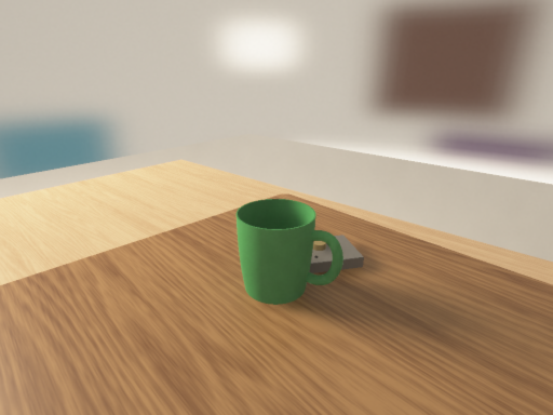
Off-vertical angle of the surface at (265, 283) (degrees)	6
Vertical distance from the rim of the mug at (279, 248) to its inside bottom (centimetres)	8.0
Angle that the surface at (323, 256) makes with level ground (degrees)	2
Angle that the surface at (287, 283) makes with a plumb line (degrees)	7
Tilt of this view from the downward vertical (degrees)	68
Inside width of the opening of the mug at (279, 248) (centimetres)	7.3
